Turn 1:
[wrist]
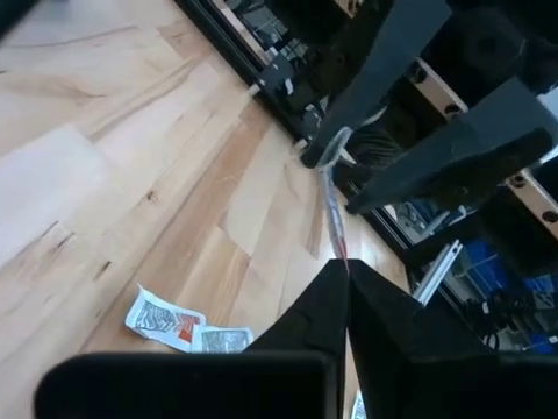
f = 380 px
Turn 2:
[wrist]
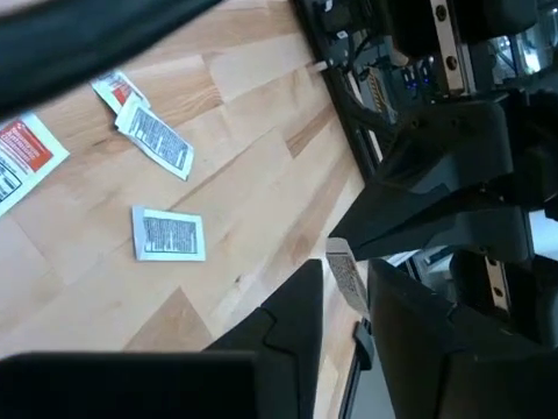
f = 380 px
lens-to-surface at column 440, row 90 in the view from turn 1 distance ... 6 inches
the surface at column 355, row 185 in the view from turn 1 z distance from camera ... 25 inches
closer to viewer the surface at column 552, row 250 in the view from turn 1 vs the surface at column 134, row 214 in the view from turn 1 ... the surface at column 552, row 250 in the view from turn 1
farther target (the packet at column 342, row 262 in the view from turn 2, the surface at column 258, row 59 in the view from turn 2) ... the surface at column 258, row 59 in the view from turn 2
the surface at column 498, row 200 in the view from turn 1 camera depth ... 7 inches
